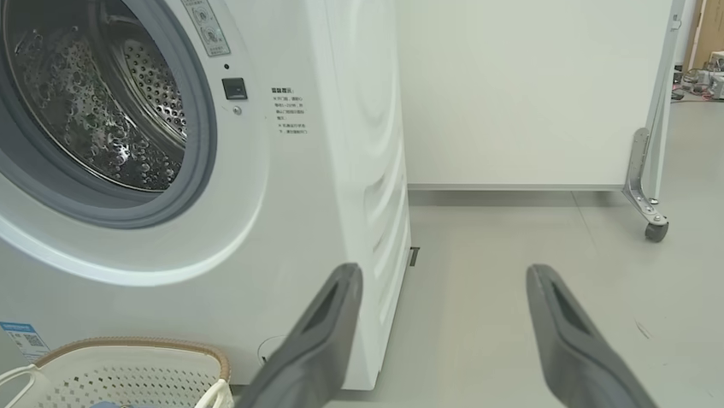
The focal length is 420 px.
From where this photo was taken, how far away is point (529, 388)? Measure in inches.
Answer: Its depth is about 23.1 inches.
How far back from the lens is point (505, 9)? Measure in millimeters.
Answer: 928 millimeters or so.
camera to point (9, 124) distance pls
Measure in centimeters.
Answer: The depth is 57.7 centimeters.
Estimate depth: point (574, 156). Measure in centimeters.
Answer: The depth is 101.8 centimeters.
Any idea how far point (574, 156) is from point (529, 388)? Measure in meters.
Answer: roughly 0.656 meters
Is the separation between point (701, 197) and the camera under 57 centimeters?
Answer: No.
